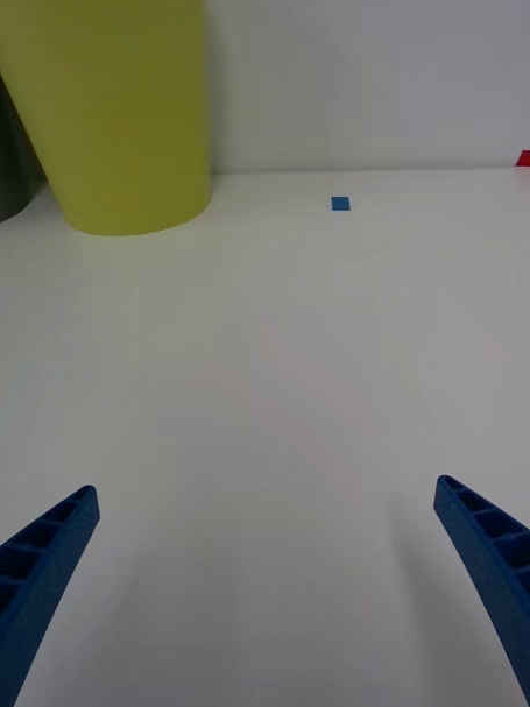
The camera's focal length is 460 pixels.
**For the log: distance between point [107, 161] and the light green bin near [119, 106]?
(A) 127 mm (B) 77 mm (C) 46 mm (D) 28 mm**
(C)

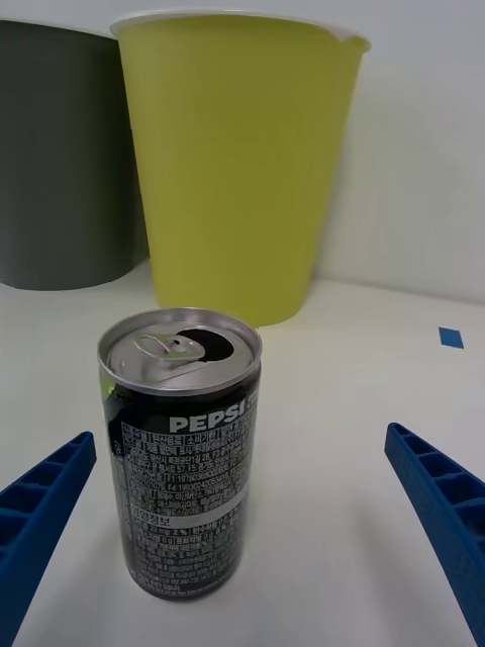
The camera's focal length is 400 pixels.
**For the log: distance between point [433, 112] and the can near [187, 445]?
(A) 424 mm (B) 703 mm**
(A)

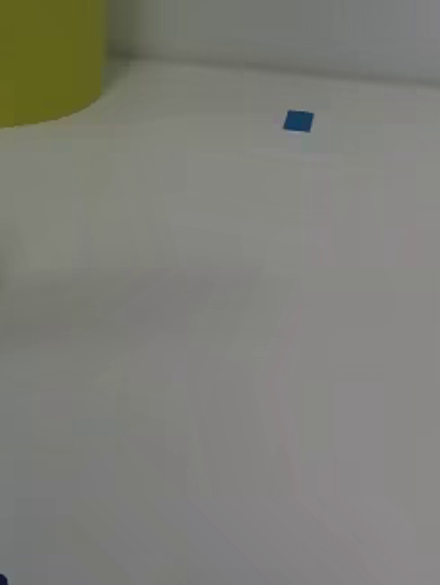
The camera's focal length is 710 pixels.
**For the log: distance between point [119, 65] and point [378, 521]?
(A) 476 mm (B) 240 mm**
(A)

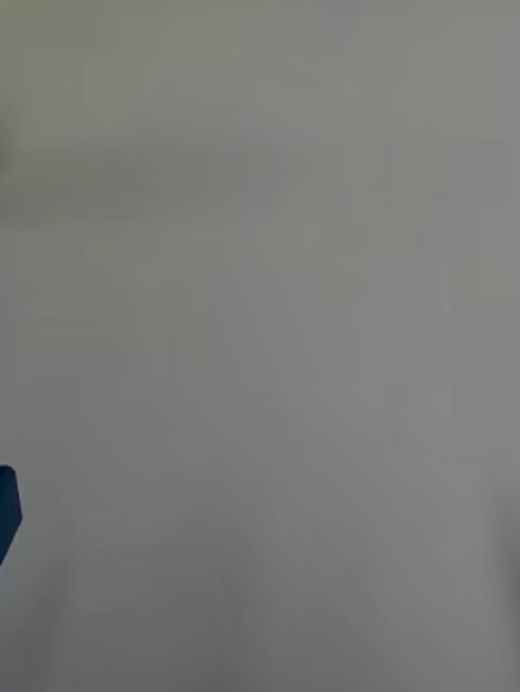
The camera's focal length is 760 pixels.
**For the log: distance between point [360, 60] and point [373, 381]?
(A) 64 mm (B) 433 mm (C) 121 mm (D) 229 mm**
(D)

